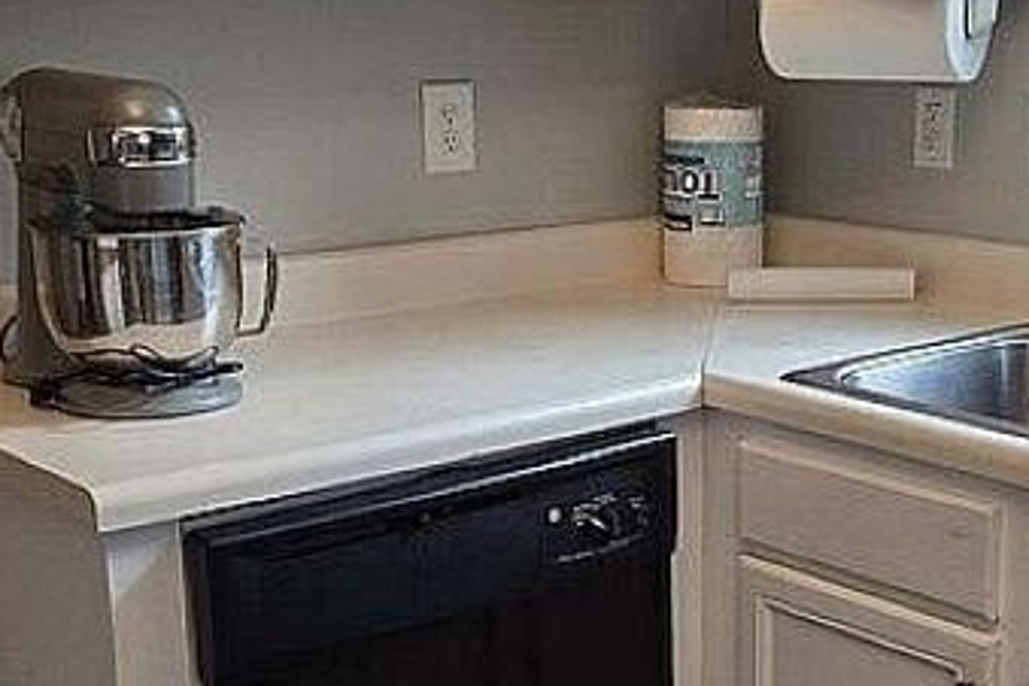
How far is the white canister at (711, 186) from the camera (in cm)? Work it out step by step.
Opposite edges: (712, 103), (711, 290)
Real span ≈ 28.2 cm
Apparent span = √((712 − 711)² + (290 − 103)²) = 187 px
Focal length ≈ 1740 px
Depth = focal length × real span / apparent span = 1740 × 28.2 / 187 = 262.4 cm
